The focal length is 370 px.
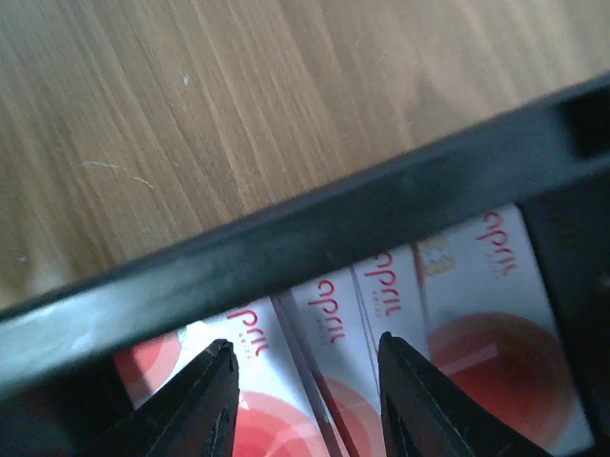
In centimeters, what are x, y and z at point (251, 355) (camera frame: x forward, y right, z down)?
(11.4, -1.7, 3.9)

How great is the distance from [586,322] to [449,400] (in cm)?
7.4

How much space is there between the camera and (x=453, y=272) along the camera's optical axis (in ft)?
0.36

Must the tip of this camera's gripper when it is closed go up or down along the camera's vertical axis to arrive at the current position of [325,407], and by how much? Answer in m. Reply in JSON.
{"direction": "down", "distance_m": 0.022}

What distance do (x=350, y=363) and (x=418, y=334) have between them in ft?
0.07

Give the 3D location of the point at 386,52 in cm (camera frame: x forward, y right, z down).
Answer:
(11.4, 2.5, -5.4)

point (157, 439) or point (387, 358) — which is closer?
point (157, 439)

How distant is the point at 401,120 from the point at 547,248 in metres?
0.06

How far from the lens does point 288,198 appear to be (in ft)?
0.39

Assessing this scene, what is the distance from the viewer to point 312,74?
115 mm

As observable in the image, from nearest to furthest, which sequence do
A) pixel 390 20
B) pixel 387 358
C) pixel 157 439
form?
pixel 157 439 → pixel 387 358 → pixel 390 20

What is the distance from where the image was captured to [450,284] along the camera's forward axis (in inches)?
4.33

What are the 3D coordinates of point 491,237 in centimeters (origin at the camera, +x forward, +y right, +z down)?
(10.9, 5.4, 0.2)

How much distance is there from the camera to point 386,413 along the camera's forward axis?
0.09m

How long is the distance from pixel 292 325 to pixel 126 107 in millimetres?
86

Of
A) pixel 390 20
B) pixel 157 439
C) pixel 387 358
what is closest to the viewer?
pixel 157 439

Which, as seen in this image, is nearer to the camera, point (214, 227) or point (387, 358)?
point (387, 358)

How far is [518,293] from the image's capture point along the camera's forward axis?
0.359 feet

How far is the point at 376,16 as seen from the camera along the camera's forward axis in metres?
0.11

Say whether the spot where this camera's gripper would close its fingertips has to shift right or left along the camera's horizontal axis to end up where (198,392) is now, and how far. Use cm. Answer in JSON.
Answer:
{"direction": "left", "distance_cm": 2.0}

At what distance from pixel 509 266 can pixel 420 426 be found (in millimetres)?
62

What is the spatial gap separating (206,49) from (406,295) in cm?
9.7

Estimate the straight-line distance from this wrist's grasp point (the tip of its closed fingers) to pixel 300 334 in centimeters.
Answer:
1.8

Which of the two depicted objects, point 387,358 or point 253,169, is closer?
point 387,358

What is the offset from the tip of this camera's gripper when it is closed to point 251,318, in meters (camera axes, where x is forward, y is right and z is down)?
(0.016, -0.017, -0.006)

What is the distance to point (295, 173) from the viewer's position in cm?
11.8

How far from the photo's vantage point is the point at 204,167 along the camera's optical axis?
0.12 metres
